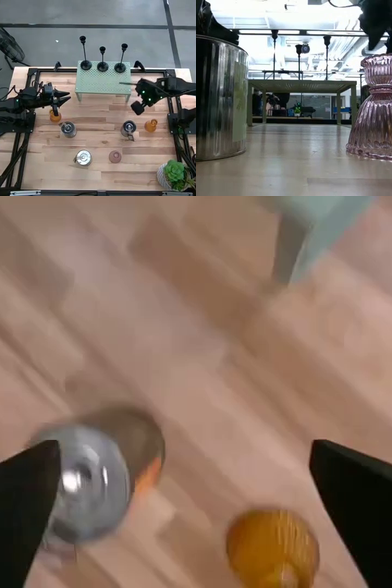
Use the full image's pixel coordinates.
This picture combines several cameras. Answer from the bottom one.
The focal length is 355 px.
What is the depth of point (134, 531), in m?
0.298
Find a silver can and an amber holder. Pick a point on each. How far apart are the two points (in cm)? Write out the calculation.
Silver can: pixel (89, 472), depth ≈ 20.4 cm
Amber holder: pixel (272, 547), depth ≈ 24.9 cm
Gap in the image plane ≈ 13.5 cm
Depth gap = 24.9 − 20.4 = 4.5 cm
Total distance = √(gap in the image plane² + depth gap²) = √(13.5² + 4.5²) = 14.2 cm
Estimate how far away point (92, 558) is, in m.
0.309
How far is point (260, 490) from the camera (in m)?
0.269
